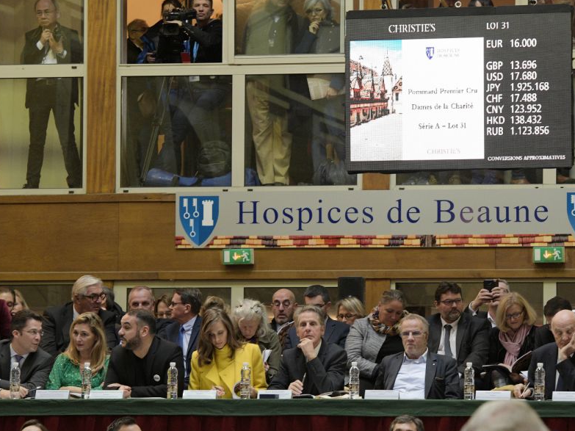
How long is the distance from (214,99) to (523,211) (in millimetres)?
3251

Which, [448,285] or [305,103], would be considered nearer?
[448,285]

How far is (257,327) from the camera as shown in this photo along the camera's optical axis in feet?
58.7

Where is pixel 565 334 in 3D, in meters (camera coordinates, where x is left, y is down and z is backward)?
(-1.74, 0.74, -16.15)

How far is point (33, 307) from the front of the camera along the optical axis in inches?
943

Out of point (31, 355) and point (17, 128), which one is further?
point (17, 128)

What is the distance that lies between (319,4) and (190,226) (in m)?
2.42

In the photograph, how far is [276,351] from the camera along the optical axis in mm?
17820

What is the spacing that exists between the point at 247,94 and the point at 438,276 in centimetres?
267

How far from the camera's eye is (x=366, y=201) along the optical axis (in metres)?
23.4

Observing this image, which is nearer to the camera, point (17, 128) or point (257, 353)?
point (257, 353)

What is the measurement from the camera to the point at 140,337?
16.8 m

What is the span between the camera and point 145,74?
24.2 meters

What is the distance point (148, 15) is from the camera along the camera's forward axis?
24.6 m

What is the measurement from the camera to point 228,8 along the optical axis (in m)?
24.3

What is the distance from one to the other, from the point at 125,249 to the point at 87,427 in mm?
7872

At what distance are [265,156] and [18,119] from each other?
8.11ft

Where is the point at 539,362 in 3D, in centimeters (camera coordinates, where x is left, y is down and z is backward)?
(-157, 92, -1614)

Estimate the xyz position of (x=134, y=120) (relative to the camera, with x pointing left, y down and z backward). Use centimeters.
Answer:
(144, -90, -2438)

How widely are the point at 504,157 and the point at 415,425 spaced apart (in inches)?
196

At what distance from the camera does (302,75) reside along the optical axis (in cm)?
2402
